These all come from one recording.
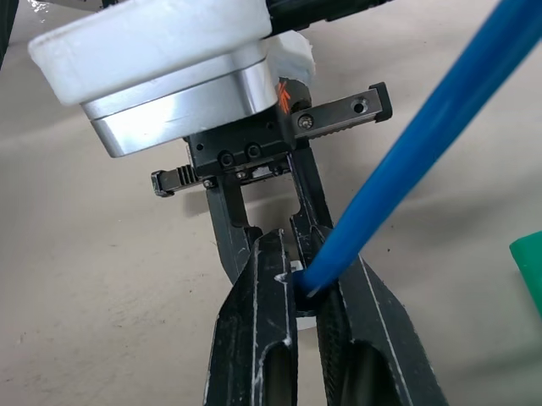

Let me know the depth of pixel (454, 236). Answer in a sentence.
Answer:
Relative to the camera, pixel (454, 236) sits at a depth of 142mm.
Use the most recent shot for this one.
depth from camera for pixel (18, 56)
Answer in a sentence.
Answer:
Pixel (18, 56) has a depth from the camera of 273mm.
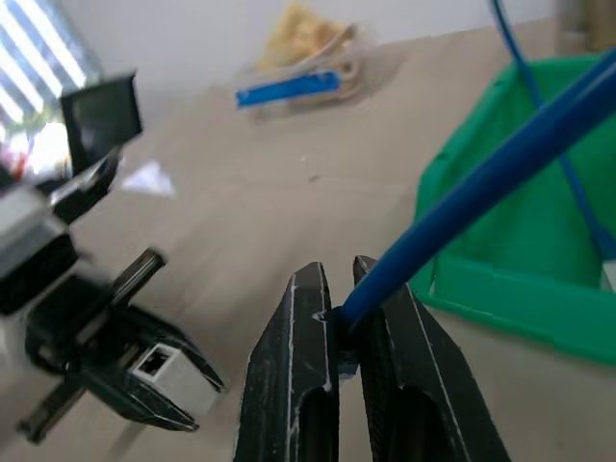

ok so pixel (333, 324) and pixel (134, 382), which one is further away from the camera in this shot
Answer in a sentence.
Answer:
From the camera's viewpoint, the farther of pixel (333, 324) and pixel (134, 382) is pixel (134, 382).
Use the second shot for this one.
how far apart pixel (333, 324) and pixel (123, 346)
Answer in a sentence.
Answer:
The real-world distance between pixel (333, 324) and pixel (123, 346) is approximately 150mm.
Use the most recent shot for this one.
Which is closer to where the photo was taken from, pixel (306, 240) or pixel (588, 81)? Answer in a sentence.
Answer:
Of pixel (588, 81) and pixel (306, 240), the one nearer the lens is pixel (588, 81).
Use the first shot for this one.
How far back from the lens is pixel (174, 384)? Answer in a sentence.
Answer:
The camera sees pixel (174, 384) at a depth of 143mm.
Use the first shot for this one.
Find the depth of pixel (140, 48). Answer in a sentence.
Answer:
The estimated depth of pixel (140, 48) from the camera is 64mm.
